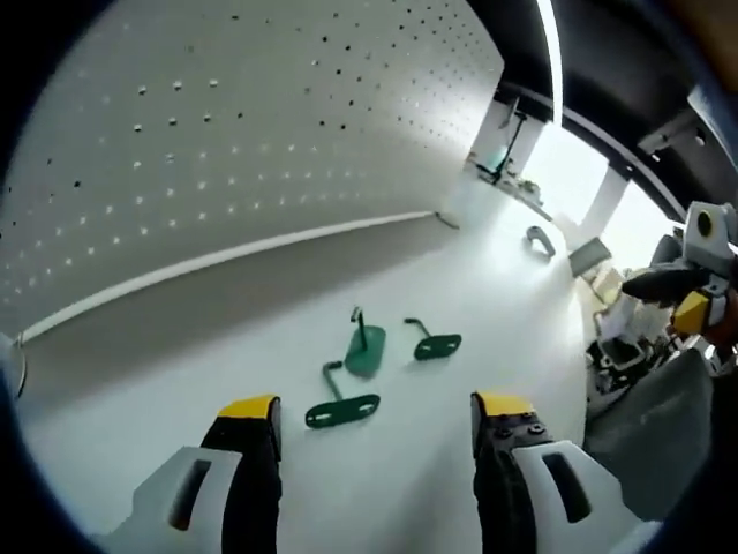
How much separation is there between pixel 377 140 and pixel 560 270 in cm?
63.8

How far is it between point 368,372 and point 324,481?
0.081 meters

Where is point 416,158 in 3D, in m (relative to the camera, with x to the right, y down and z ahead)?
(0.062, -0.175, 0.314)

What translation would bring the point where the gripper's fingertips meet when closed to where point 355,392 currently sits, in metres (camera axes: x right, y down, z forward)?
(-0.008, 0.021, 0.022)

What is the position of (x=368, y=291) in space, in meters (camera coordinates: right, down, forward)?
(-0.004, 0.008, 0.228)

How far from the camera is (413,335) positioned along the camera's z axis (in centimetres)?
20.2

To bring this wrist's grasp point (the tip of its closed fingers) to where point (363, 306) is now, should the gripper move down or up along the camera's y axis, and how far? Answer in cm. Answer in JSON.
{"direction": "up", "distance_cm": 3.0}

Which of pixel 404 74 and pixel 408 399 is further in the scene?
pixel 404 74

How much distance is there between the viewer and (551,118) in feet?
10.740

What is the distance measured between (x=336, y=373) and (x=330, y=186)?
18.5 cm

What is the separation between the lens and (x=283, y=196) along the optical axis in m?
0.207

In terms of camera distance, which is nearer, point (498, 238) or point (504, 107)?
point (498, 238)

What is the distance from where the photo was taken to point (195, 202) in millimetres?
145

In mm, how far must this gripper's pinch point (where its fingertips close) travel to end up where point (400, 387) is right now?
47

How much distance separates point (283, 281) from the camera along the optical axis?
0.664ft

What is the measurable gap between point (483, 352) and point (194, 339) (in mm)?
242

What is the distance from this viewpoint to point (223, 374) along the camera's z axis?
0.123 metres

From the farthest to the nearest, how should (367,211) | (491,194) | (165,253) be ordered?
(491,194) > (367,211) > (165,253)

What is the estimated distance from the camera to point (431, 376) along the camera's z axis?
0.569ft

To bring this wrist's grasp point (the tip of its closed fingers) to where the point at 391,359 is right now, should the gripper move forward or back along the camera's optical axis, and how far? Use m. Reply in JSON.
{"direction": "forward", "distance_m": 0.052}

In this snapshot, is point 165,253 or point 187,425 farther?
point 165,253

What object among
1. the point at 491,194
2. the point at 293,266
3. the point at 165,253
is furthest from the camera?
the point at 491,194

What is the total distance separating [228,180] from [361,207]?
0.576ft

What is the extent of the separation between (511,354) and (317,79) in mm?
315

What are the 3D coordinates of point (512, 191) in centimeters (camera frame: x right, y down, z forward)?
(192.0, -125.3, 281.3)

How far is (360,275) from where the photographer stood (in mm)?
242

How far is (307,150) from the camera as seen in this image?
0.629 ft
